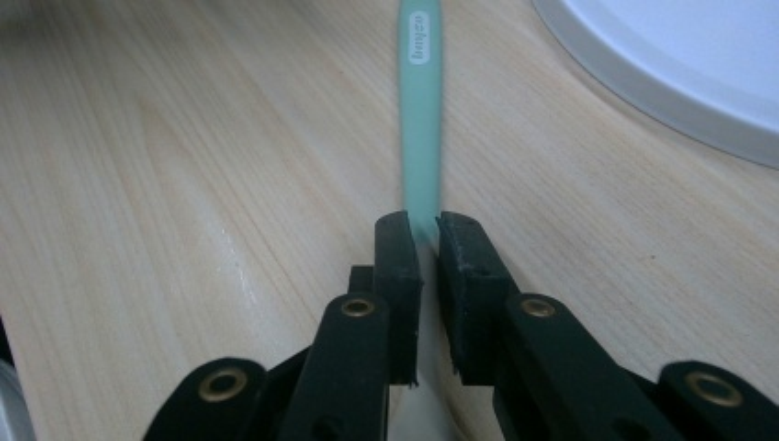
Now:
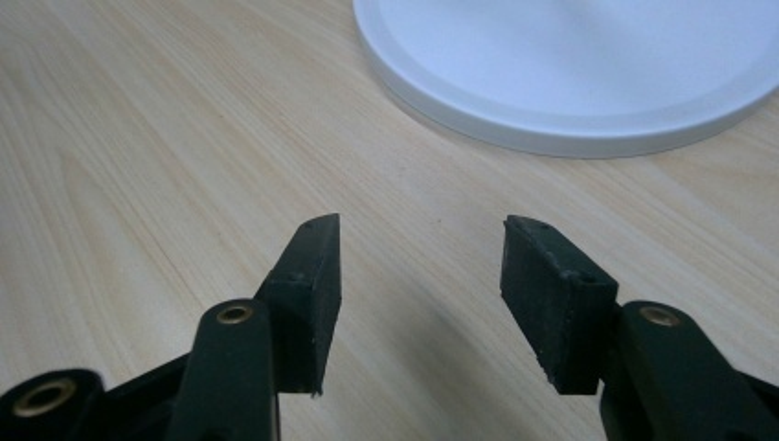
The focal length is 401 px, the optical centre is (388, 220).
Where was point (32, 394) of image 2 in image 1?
on the gripper
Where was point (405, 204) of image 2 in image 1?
[600, 223]
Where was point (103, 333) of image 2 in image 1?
[198, 350]
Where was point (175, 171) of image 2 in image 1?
[283, 141]
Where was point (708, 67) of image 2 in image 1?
out of view
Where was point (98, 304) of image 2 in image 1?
[190, 309]
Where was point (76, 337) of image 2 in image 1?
[164, 350]
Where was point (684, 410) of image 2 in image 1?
on the gripper
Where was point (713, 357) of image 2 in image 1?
on the gripper
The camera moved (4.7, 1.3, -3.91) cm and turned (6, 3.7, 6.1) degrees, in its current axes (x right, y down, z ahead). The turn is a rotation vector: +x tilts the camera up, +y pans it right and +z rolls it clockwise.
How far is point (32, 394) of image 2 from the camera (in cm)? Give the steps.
Same point in image 1: it moves with the camera, so can't triangulate
Depth ≈ 5.4 cm
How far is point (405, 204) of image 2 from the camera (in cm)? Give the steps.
Same point in image 1: (600, 223)
Lens distortion: small
With the camera's turn undone = (600, 223) rotated by (-6, -3.7, -6.1) degrees = (570, 244)
Shift in x = 570 − 405 = 165 px
Pixels from centre = 570 − 388 = 182 px
Depth = (focal length × move right − pixels from centre × move ahead) ÷ shift = (401 × 4.7 − 182 × (-3.91)) ÷ 165 = (1884.7 − (-711.62)) ÷ 165 = 2596.32 ÷ 165 = 15.7 cm
